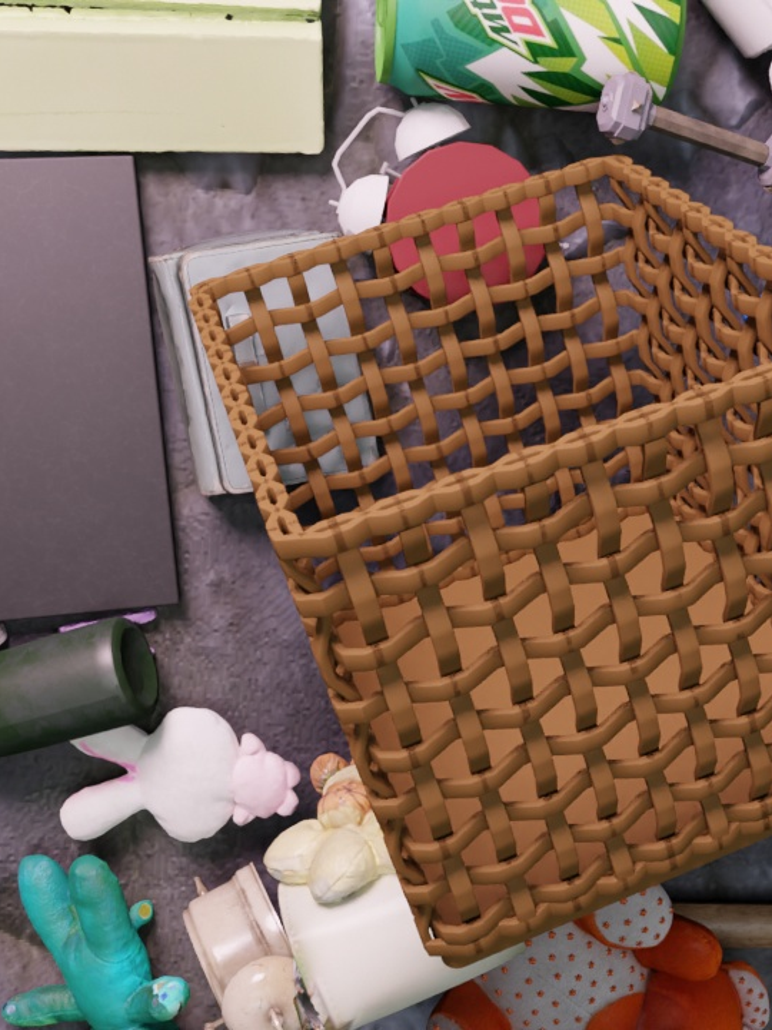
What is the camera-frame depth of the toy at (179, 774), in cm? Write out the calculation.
Opposite edges: (65, 800), (298, 803)
Actual span parallel to the image plane ≈ 12.6 cm
Span in pixels = √((298 − 65)² + (803 − 800)²) = 233 px
Focal length ≈ 1310 px
Depth = focal length × actual span ÷ span in pixels = 1310 × 12.6 ÷ 233 = 70.8 cm
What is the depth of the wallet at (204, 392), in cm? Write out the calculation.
Opposite edges: (197, 246), (251, 492)
Actual span parallel to the image plane ≈ 13.0 cm
Span in pixels = √((251 − 197)² + (492 − 246)²) = 252 px
Depth = focal length × actual span ÷ span in pixels = 1310 × 13.0 ÷ 252 = 67.6 cm
